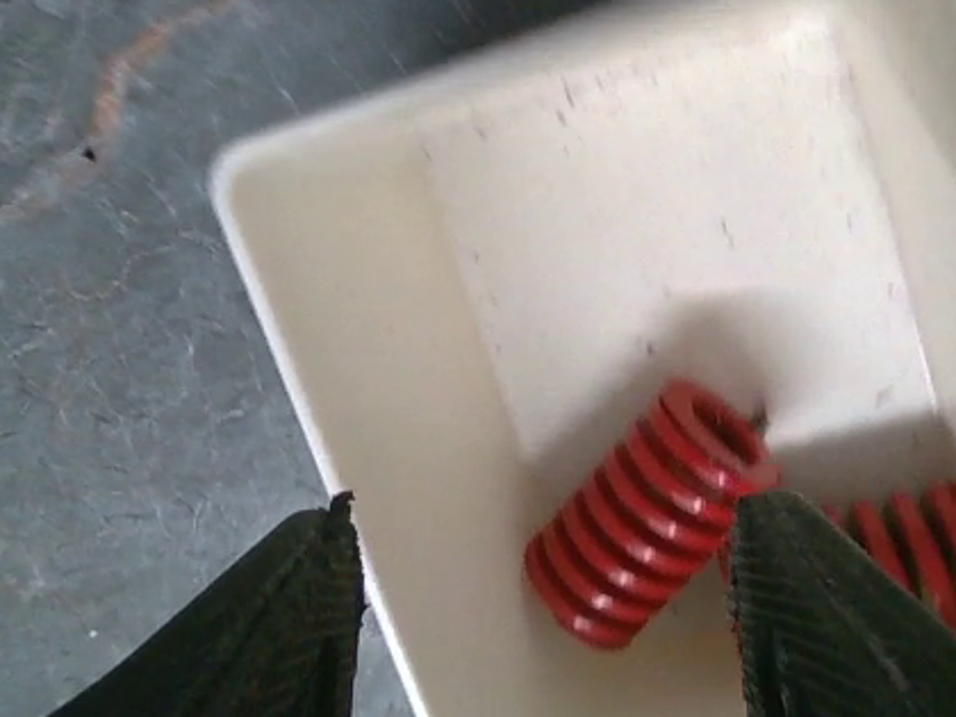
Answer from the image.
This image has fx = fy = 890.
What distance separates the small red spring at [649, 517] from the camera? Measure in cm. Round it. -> 17 cm
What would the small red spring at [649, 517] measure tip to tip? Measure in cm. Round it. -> 6 cm
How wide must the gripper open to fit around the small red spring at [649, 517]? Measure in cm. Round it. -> 3 cm
